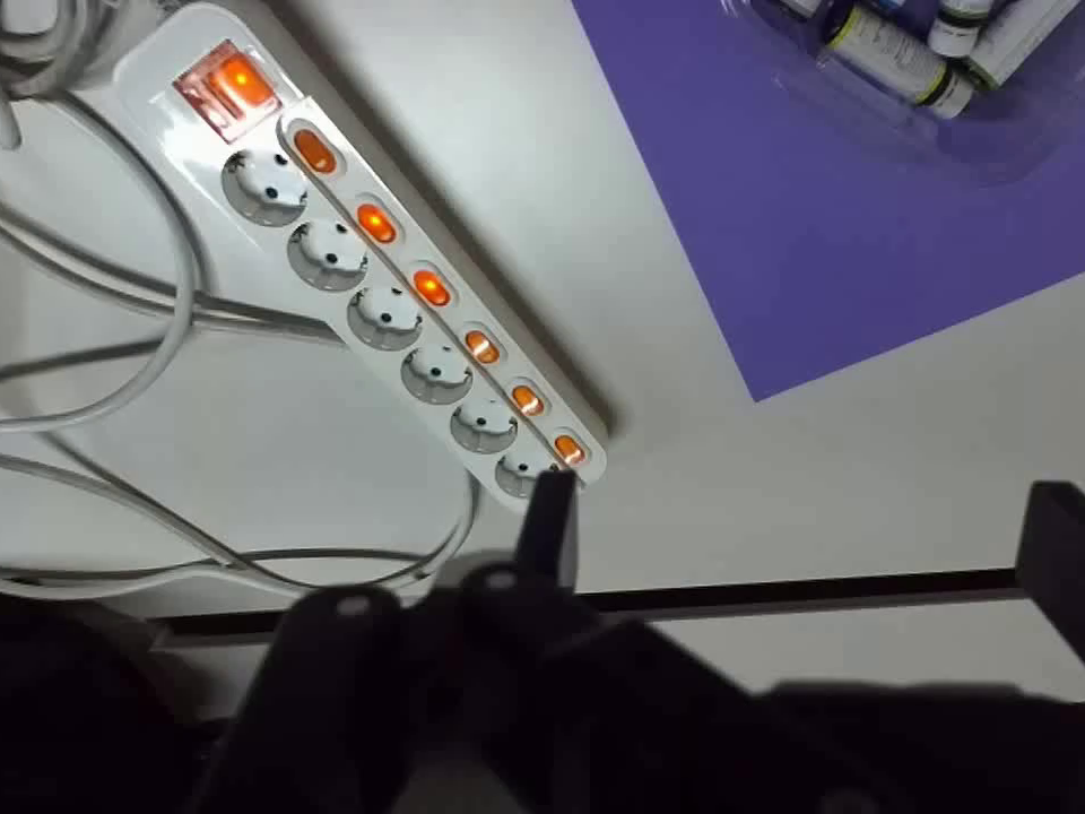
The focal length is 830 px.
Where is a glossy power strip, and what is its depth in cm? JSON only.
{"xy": [224, 88], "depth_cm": 37.4}
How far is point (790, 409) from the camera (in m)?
0.54
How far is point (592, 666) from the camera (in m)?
0.09
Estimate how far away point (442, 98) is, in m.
0.42
